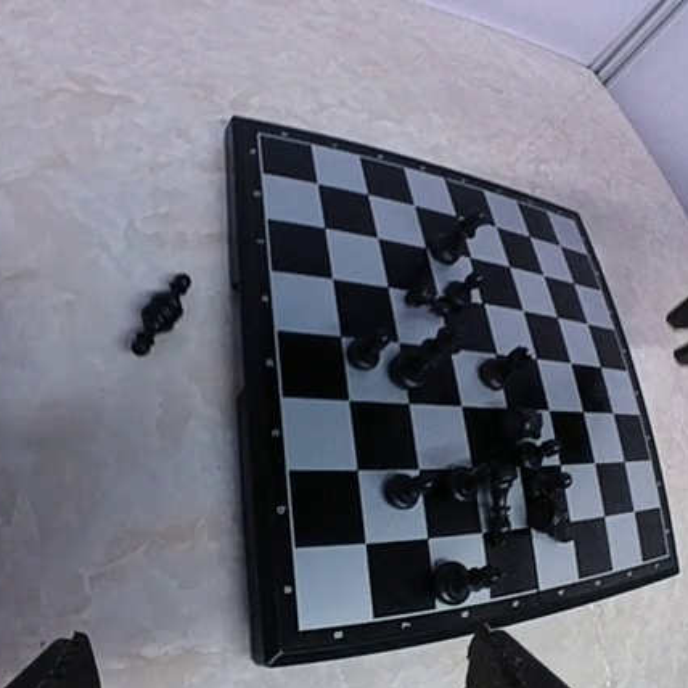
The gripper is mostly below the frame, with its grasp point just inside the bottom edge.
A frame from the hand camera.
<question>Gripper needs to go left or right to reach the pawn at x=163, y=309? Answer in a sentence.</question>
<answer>To line up with the pawn at x=163, y=309, the gripper must shift left.</answer>
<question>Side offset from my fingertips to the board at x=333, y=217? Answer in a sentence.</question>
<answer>The off-center distance of the board at x=333, y=217 from the gripper centerline is 32 millimetres right.</answer>
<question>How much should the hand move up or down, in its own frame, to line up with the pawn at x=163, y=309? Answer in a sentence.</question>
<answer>According to the wrist camera, the pawn at x=163, y=309 sits relative to the claw's center line at 9 millimetres up.</answer>
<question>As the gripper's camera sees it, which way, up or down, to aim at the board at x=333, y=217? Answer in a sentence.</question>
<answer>In this camera frame, the fingers aim at the board at x=333, y=217 once they move up.</answer>
